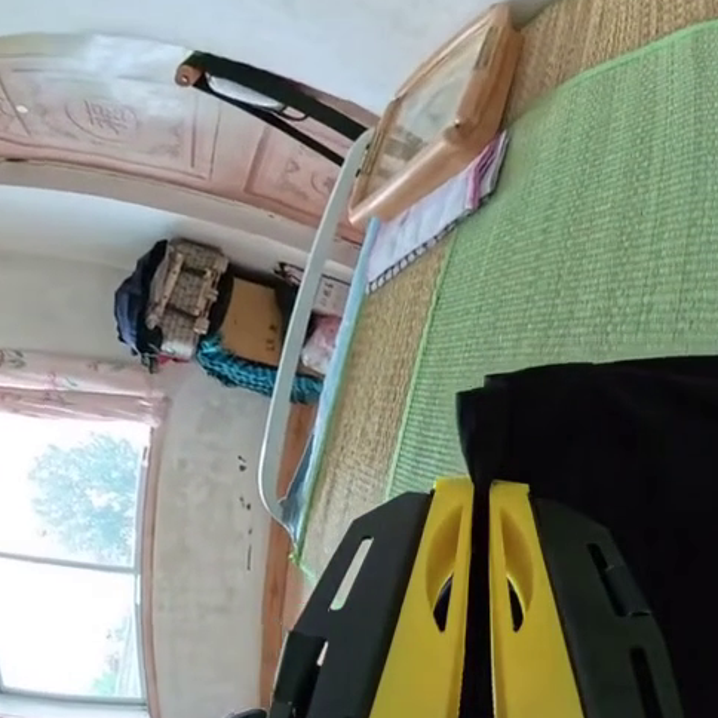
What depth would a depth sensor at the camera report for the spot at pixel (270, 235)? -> 2.42 meters.
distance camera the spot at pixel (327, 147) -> 1.44 meters.
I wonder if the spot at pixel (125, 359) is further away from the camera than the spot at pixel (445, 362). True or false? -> True.
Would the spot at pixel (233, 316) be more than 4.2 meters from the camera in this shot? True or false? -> False.
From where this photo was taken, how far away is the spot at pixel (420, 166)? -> 0.73 meters.
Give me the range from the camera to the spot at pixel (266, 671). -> 3.28 meters.
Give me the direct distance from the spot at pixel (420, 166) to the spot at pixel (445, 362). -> 0.37 meters.
